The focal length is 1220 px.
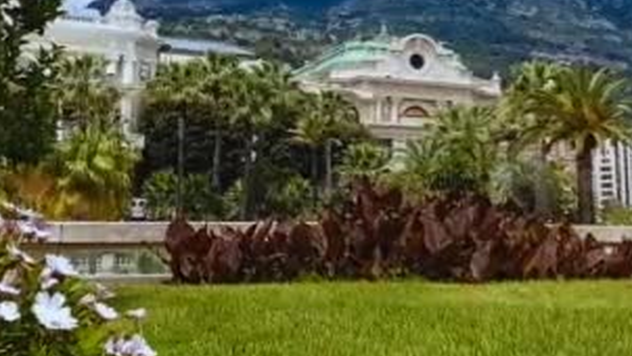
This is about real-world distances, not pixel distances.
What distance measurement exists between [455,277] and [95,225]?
554 centimetres

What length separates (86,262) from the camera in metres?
17.4

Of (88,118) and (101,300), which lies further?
(88,118)

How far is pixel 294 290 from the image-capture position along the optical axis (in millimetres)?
12323

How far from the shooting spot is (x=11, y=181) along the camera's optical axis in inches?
1167

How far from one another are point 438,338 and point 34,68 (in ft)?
22.2

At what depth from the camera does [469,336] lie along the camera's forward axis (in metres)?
6.90

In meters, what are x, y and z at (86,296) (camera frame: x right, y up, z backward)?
(-0.82, -0.42, -4.48)

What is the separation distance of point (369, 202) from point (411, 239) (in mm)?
1261

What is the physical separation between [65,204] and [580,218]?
2284cm

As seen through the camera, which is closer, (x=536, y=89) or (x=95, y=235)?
(x=95, y=235)

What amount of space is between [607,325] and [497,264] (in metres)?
7.47

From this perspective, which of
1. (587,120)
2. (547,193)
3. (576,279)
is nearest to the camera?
(576,279)

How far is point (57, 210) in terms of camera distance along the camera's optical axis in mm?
39912

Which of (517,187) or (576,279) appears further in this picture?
(517,187)

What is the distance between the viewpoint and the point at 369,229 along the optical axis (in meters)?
15.4

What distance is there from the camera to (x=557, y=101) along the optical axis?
5795cm

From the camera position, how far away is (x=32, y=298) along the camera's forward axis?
4.00 metres

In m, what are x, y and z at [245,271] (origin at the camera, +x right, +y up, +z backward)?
(-0.85, -1.14, -15.21)

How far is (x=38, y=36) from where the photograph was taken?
12773 millimetres

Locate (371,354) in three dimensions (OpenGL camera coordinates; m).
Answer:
(0.28, -0.87, -6.07)

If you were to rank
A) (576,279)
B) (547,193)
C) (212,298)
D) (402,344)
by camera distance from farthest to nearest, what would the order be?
(547,193)
(576,279)
(212,298)
(402,344)

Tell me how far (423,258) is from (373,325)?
722 centimetres
